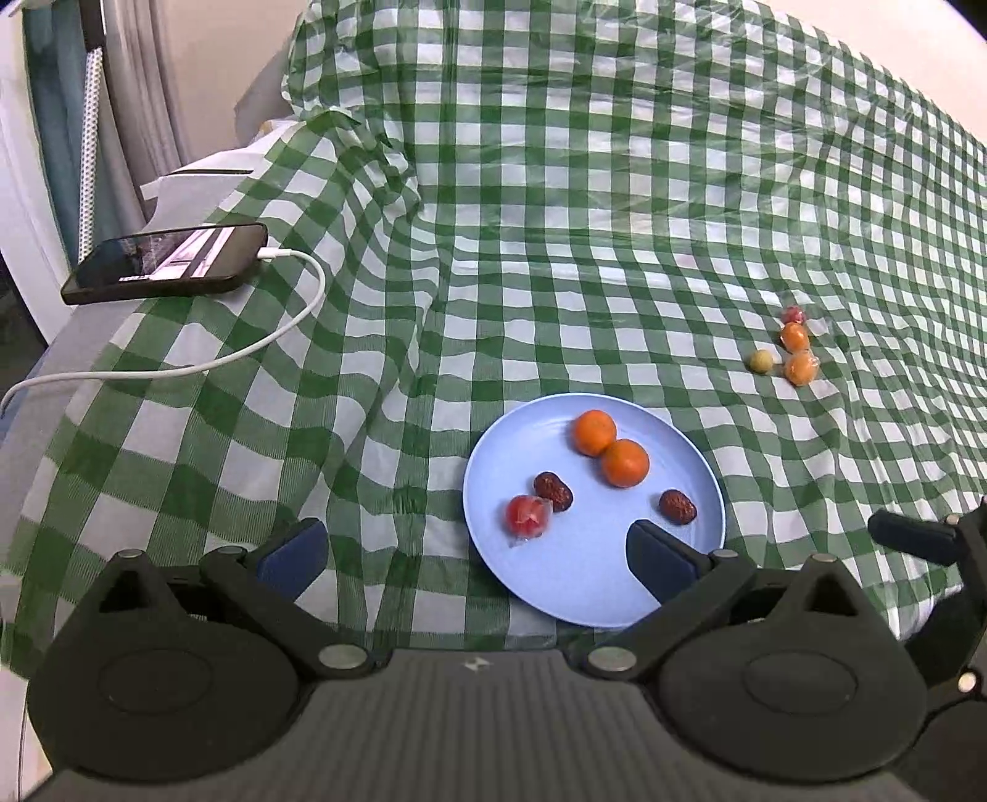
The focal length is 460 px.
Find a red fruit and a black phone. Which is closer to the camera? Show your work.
Red fruit: at (529, 513), depth: about 30.2 cm
Black phone: at (200, 260), depth: about 25.2 cm
Compare the depths: 25.2 < 30.2
Closer to the camera: black phone
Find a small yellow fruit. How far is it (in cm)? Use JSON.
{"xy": [762, 360], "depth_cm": 44.1}
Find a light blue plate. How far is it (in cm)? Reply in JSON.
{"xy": [574, 572], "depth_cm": 30.0}
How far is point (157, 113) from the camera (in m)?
0.569
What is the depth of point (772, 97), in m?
0.470
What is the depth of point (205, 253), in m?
0.259
